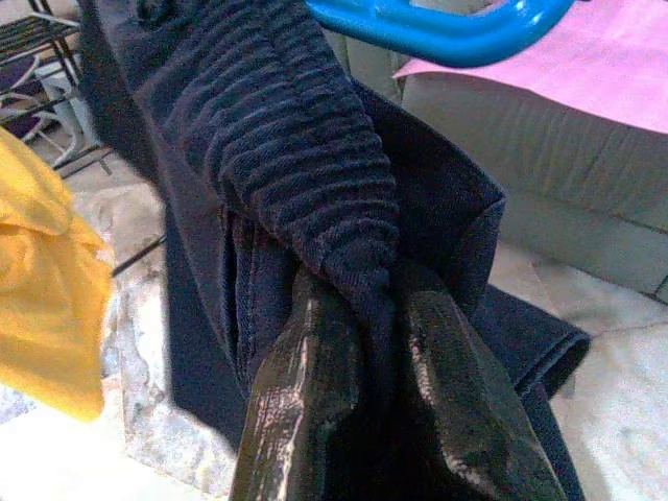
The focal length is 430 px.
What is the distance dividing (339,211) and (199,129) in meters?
0.036

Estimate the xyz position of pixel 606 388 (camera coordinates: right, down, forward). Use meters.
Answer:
(0.491, 0.253, 0.753)

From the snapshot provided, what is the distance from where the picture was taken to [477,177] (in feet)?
0.305

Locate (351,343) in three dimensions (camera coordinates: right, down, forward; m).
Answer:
(0.002, 0.014, 0.062)

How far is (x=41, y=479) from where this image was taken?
0.789 meters

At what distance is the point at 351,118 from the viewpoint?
0.080m

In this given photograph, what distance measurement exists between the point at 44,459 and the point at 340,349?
1.024m

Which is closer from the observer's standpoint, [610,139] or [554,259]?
[610,139]

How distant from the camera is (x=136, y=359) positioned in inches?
37.23

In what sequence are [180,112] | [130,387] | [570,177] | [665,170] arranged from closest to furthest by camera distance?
[180,112]
[665,170]
[570,177]
[130,387]

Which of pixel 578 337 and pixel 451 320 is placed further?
pixel 578 337

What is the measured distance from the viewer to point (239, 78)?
0.084m

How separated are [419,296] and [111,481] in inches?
36.09

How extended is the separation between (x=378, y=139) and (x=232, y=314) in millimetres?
58

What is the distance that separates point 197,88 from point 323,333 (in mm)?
59

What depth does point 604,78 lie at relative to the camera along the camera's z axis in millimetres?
600

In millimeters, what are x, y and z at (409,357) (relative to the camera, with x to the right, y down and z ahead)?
(11, 16, 62)

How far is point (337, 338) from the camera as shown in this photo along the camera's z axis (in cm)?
6.2

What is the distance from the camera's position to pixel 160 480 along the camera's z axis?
2.467 feet

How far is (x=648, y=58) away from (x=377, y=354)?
78.2 centimetres

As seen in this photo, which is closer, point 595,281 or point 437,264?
point 437,264

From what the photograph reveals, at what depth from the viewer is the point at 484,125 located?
29.35 inches

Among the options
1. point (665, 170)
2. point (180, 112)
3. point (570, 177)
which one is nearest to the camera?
point (180, 112)
